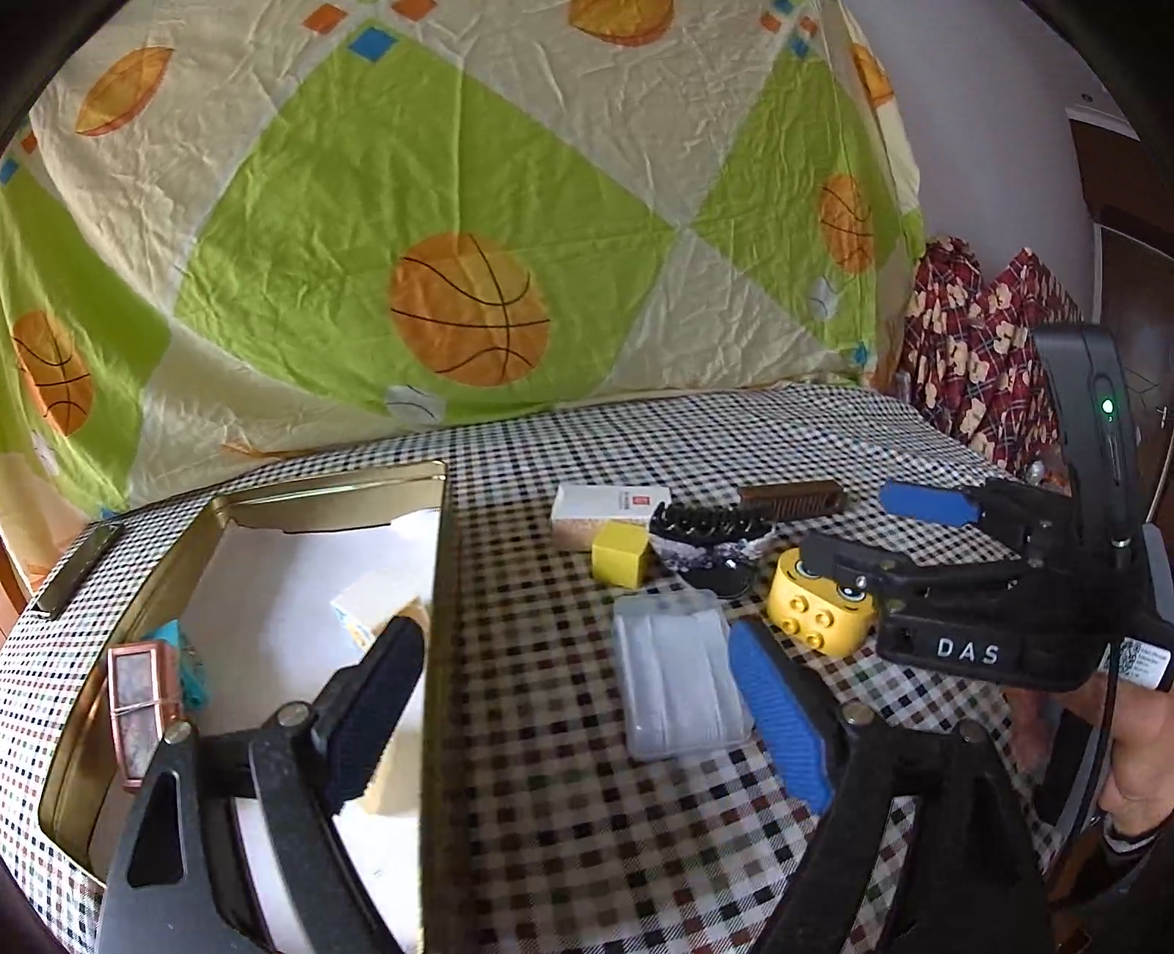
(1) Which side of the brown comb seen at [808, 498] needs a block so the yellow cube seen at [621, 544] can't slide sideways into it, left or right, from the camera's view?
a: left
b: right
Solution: a
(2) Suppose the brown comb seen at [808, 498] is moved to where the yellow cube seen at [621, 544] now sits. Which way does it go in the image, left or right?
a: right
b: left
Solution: b
